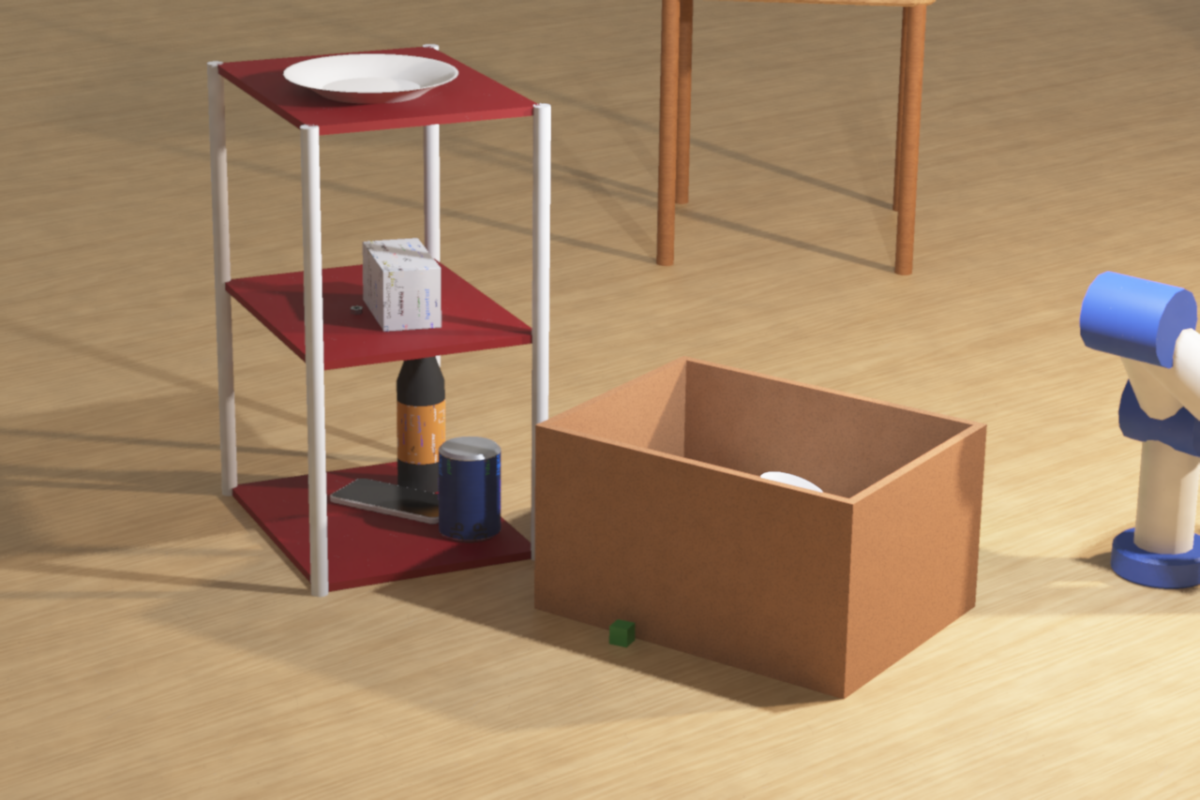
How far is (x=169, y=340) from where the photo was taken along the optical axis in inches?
156.17

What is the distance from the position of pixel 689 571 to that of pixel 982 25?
3.523 m

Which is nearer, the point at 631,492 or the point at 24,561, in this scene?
the point at 631,492

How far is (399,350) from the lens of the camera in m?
3.056

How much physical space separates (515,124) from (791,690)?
8.350 ft

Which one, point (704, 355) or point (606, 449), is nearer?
point (606, 449)

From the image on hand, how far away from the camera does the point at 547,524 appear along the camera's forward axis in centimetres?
302.7

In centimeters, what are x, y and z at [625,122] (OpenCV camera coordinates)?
(5.0, -53.8, 528.0)

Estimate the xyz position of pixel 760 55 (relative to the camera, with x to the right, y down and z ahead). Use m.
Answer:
(0.346, -0.741, 5.871)

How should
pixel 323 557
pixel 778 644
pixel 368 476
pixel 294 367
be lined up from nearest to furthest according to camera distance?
pixel 778 644
pixel 323 557
pixel 368 476
pixel 294 367

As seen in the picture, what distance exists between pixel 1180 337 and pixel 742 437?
525 mm

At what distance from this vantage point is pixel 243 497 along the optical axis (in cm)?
335.3

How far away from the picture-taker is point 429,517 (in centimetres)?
327.8

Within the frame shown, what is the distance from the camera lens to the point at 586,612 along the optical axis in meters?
3.030

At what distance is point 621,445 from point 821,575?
0.884 ft

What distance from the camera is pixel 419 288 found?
3114 mm

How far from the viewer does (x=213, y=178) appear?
3.254 metres
